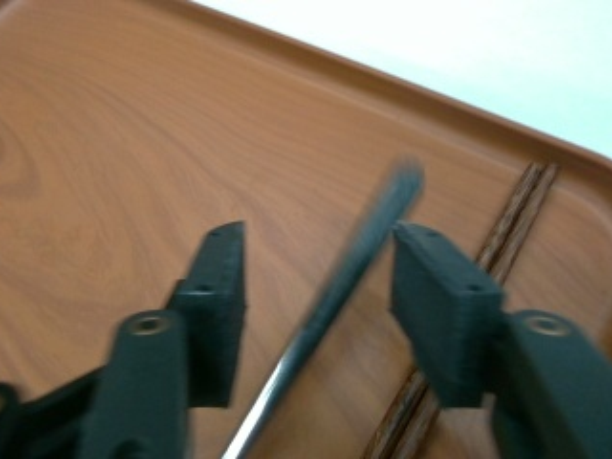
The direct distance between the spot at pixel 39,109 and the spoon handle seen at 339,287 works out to 18.7 centimetres.
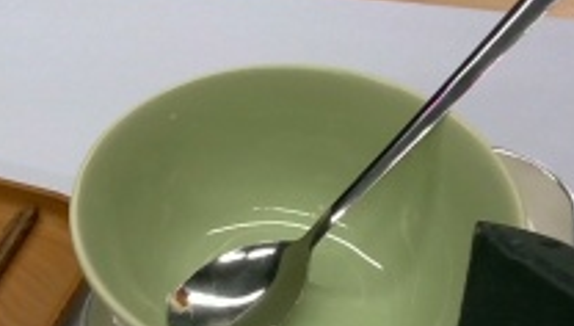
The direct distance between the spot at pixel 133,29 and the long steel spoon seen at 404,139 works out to 22.3 centimetres.
